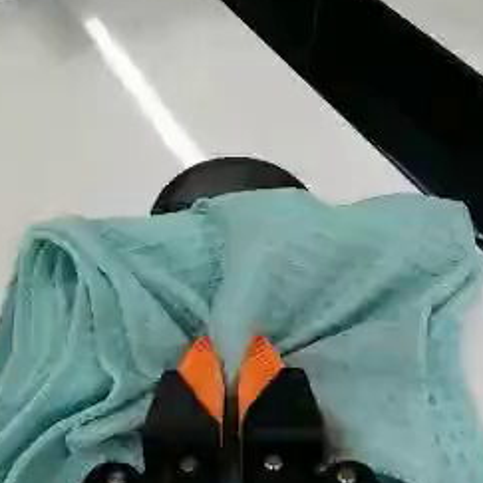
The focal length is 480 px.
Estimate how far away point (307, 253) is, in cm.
21.8
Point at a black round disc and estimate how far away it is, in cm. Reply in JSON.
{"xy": [227, 183], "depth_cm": 25.9}
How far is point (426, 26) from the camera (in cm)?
31.3
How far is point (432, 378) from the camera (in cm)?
19.4
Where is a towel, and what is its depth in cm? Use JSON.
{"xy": [112, 319], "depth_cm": 20.5}
